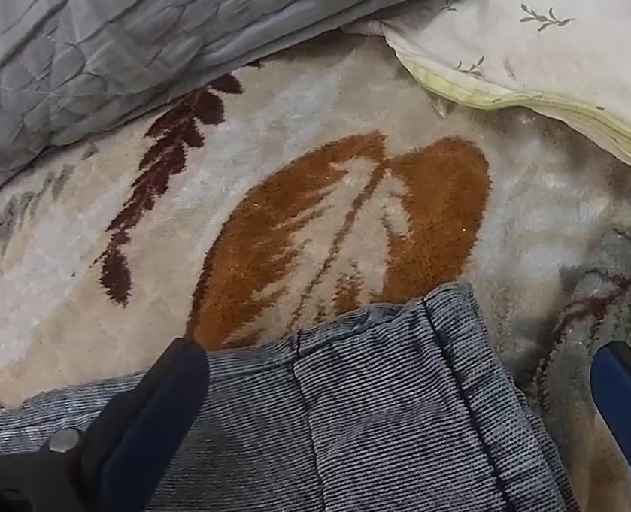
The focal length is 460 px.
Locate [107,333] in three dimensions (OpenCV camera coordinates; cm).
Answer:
(-10.3, 3.9, 20.8)

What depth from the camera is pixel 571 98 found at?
0.15 m

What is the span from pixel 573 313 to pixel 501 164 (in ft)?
0.26

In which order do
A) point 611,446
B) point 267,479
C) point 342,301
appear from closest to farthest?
1. point 611,446
2. point 267,479
3. point 342,301

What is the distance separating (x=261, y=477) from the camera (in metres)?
0.14

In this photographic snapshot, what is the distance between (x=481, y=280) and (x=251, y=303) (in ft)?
0.30

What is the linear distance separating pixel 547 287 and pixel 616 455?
6.5 centimetres

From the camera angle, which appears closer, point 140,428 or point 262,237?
point 140,428

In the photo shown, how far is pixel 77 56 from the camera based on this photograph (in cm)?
22.0

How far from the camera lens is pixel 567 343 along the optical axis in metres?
0.12

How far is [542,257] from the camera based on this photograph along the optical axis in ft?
0.51

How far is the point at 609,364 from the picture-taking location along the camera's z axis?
0.09 meters

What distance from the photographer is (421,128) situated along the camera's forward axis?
20.9cm

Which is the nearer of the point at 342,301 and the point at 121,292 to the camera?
the point at 342,301

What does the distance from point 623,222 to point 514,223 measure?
1.70 inches

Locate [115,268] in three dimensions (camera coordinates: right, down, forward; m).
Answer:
(-0.105, 0.009, 0.227)

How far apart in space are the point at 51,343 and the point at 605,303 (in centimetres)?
25.5

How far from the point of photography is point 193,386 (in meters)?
0.11

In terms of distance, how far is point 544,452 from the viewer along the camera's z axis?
0.10m

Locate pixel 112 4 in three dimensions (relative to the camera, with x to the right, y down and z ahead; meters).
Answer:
(-0.112, -0.125, 0.199)

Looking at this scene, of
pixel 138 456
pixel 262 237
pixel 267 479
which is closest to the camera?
pixel 138 456

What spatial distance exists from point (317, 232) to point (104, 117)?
16.9 centimetres

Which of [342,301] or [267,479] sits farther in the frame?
[342,301]
